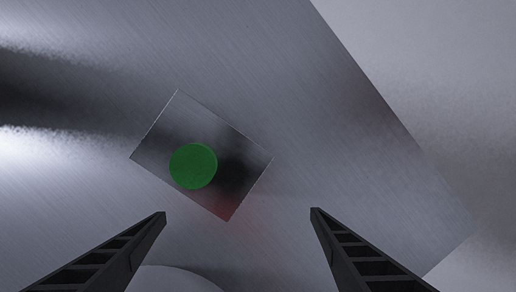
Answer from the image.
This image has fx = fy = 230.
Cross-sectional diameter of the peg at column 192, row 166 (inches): 1.0
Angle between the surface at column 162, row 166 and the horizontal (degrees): 0
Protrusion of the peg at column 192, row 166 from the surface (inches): 0.4
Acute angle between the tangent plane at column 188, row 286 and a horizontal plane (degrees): 84
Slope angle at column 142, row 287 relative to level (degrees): 85
